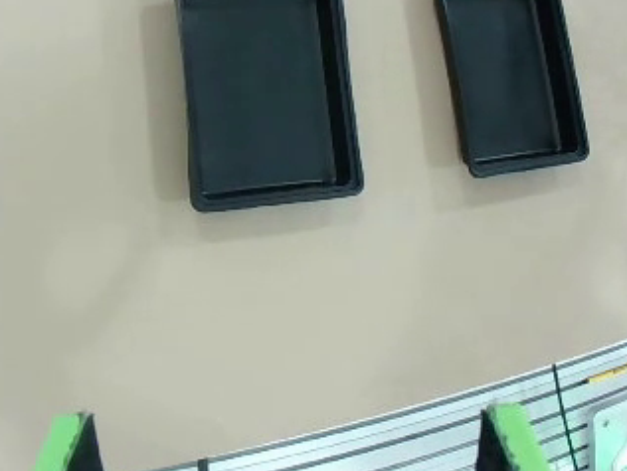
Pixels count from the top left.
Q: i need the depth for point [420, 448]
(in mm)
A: 774 millimeters
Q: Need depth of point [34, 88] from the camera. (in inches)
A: 20.0 inches
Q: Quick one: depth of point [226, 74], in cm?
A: 55.8 centimeters
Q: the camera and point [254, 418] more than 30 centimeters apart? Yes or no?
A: Yes
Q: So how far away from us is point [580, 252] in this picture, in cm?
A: 68.0 centimeters
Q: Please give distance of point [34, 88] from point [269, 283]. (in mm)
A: 242 millimeters
